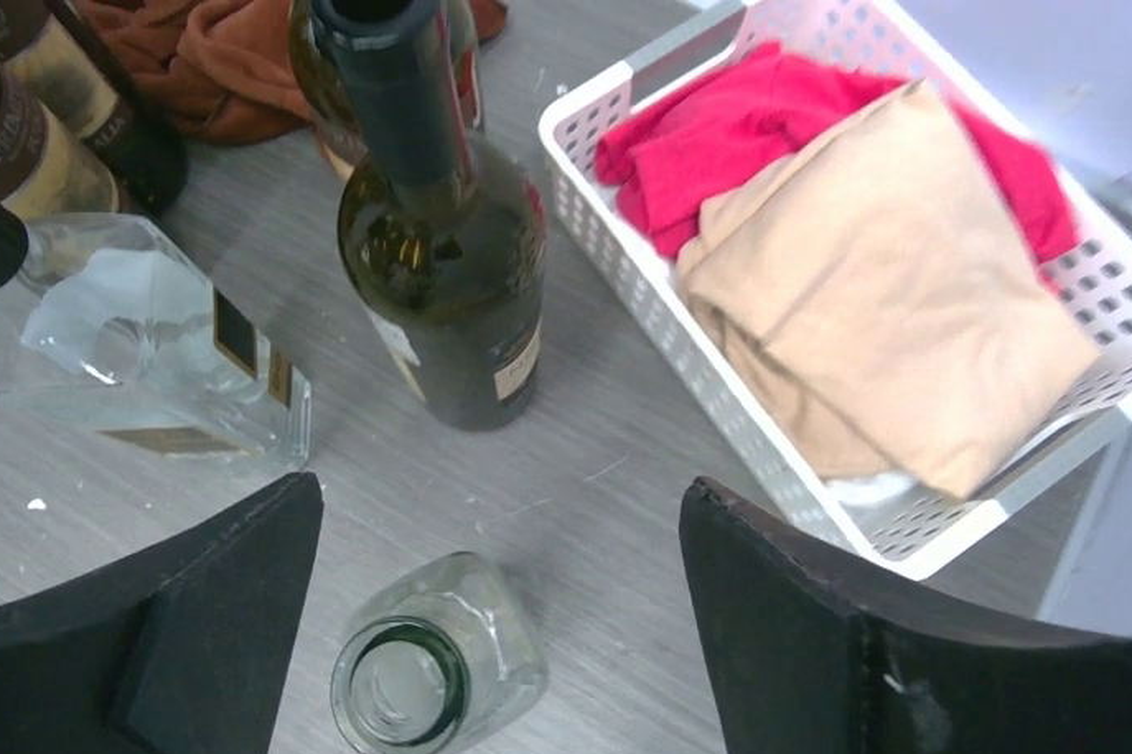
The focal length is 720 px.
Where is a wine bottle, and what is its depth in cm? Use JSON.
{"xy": [442, 223], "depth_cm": 21.9}
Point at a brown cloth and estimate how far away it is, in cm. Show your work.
Location: (898, 338)
Edge pixels: (789, 157), (984, 479)
Size in the image = sqrt((984 - 789)^2 + (479 - 157)^2) = 376 px
Physical size: about 18.2 cm
Depth = focal length * physical size / size in the image = 720 * 18.2 / 376 = 34.9 cm
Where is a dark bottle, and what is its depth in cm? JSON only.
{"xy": [48, 50], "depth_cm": 33.5}
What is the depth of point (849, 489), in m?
0.38
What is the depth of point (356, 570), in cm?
40.4
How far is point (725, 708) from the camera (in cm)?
12.0
